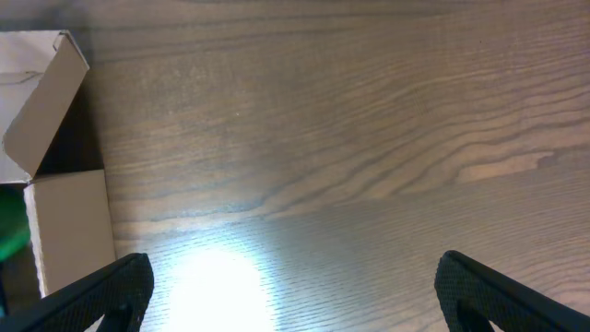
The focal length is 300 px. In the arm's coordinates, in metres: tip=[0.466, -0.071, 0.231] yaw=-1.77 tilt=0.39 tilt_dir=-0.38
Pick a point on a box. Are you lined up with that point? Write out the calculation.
Box: at (33, 69)
Where the gripper would land: (277, 185)
Gap right in the picture: about -0.253 m
Gap up in the picture: about 0.122 m
Picture right, in the arm's axes = (cos(yaw), sin(yaw)) = (cos(-1.77), sin(-1.77)) = (-0.198, -0.980)
Picture up, in the arm's axes = (-sin(yaw), cos(yaw)) = (0.980, -0.198)
Move = gap right * picture right + gap up * picture up = -0.253 * (-0.198, -0.980) + 0.122 * (0.980, -0.198) = (0.170, 0.224) m
Goal = tip + move = (0.466, -0.071) + (0.170, 0.224) = (0.636, 0.153) m
Length of the move = sqrt(0.170^2 + 0.224^2) = 0.281 m
Lined up (within 0.02 m)? 0.281 >= 0.02, so no
